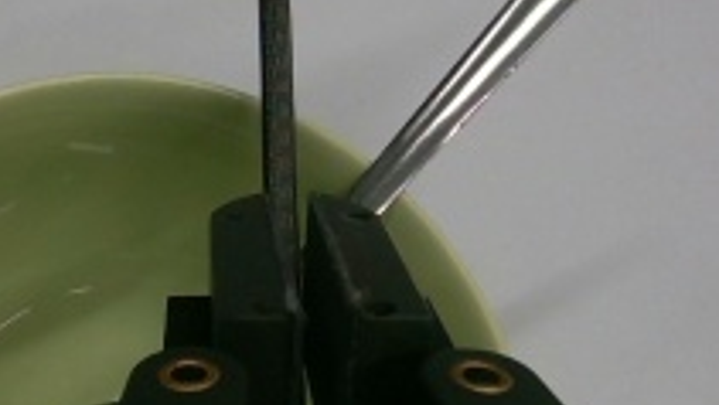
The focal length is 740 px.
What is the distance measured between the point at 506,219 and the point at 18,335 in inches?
6.07

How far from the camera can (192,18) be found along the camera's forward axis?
9.13 inches

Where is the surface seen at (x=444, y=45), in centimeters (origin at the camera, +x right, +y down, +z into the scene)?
(2.9, -5.5, 27.1)

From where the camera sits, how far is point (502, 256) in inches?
9.40

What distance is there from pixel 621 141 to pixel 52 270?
0.21m

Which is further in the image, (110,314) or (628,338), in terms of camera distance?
(628,338)

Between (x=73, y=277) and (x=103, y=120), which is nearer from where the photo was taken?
(x=103, y=120)

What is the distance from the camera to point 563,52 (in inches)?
11.63

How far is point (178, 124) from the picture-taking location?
13.9 centimetres

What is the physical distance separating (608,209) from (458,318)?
14.1cm

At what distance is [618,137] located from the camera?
0.28 meters

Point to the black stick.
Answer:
(274, 5)

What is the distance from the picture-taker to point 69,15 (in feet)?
0.70

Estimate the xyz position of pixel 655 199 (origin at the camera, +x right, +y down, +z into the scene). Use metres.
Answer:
(0.100, -0.001, 0.278)

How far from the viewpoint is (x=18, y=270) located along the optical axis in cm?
14.5

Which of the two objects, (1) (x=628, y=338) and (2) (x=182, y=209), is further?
(1) (x=628, y=338)

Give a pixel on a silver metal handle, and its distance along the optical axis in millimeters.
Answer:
(526,5), 139 millimeters

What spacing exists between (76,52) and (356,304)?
16.4cm

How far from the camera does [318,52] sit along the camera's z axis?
247 millimetres
